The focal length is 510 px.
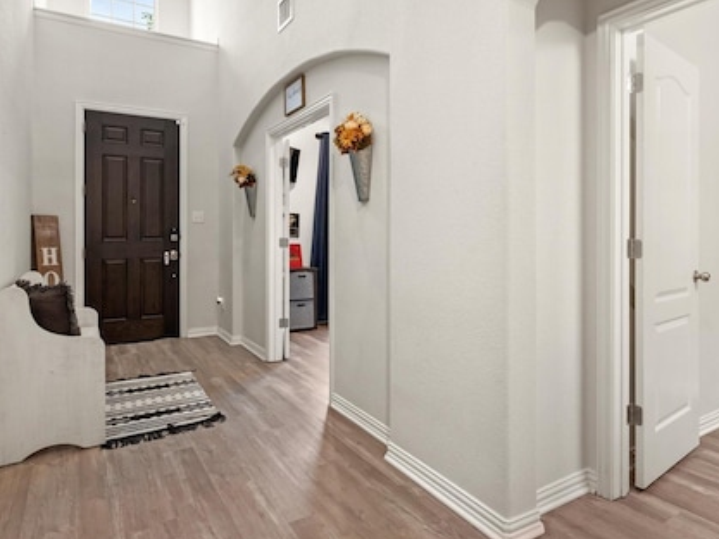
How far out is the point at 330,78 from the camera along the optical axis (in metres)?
3.42

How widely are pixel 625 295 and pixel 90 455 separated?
2.80m

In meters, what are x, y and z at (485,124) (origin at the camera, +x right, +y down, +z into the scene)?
(0.50, -0.58, 1.95)

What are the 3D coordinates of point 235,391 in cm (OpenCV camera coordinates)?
(-88, 87, 378)

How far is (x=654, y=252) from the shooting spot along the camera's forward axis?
7.49 ft

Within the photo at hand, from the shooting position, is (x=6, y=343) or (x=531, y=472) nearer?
(x=531, y=472)

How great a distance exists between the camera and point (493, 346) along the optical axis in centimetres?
196

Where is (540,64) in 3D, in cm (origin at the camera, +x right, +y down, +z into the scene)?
(77, -87, 205)

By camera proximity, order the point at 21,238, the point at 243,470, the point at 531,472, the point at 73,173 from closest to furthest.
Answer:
the point at 531,472 < the point at 243,470 < the point at 21,238 < the point at 73,173

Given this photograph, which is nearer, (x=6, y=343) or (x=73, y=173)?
(x=6, y=343)

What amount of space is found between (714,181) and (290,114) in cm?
299

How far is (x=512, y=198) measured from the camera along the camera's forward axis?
187cm

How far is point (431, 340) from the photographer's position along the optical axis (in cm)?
232

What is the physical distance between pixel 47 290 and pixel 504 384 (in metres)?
2.59

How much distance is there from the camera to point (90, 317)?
160 inches

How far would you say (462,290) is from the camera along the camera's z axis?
2116 mm

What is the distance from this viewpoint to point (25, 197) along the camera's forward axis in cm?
441

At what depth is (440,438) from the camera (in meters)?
2.28

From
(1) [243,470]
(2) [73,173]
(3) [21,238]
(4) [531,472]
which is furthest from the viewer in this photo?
(2) [73,173]

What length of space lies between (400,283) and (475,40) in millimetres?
1164

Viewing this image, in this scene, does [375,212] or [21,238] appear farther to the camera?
[21,238]

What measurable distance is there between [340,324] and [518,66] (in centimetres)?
205

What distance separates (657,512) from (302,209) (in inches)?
212
